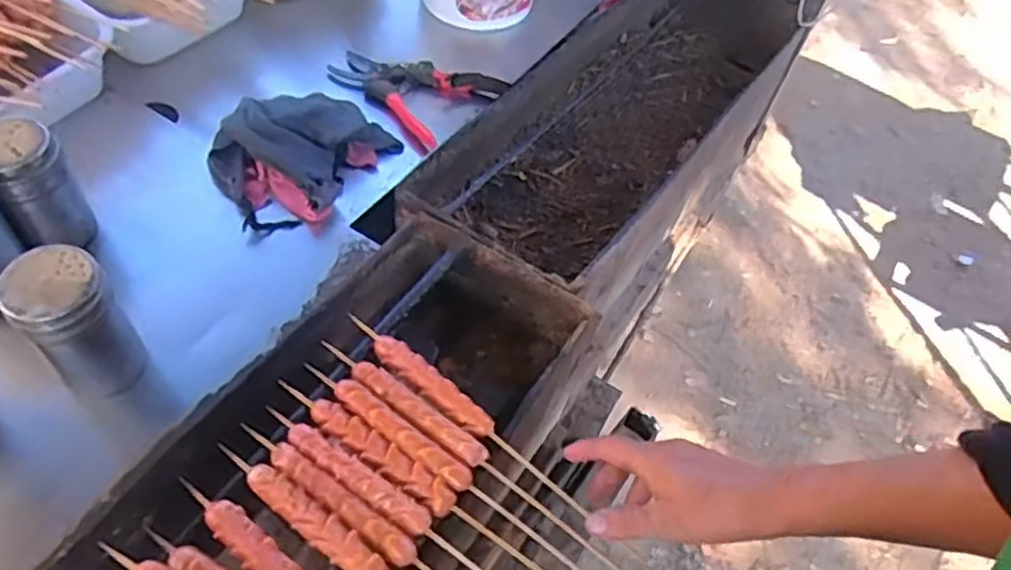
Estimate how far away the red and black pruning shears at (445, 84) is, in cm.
84.9
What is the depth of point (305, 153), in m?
0.699
